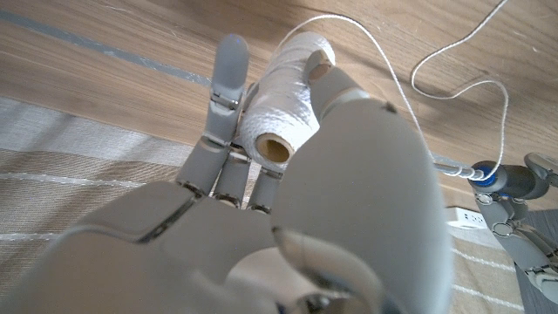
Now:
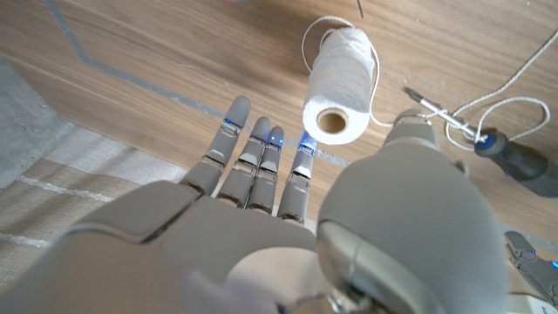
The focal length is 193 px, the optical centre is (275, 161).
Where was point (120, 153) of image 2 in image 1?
[55, 123]
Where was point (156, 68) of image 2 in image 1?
[69, 10]
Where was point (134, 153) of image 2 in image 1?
[74, 122]
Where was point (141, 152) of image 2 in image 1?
[82, 119]
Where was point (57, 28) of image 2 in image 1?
out of view
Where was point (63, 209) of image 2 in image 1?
[0, 198]
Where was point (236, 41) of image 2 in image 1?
out of view
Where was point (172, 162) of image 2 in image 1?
[125, 128]
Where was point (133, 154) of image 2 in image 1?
[73, 123]
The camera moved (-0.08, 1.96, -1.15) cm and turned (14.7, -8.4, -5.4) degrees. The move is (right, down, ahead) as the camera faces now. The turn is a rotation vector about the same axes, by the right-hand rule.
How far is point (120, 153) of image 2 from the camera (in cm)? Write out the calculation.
Same point in image 1: (55, 123)
Lens distortion: small
Corrected for the turn = (55, 123) rotated by (-14.7, 8.4, 5.4) degrees = (117, 159)
Parallax in y = 159 - 153 = 6 px, too small to triangulate
Depth ≈ 49.9 cm
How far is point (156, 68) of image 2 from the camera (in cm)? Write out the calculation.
Same point in image 1: (69, 10)
Lens distortion: small, but non-square pixels can throw off triangulation
Depth ≈ 29.0 cm
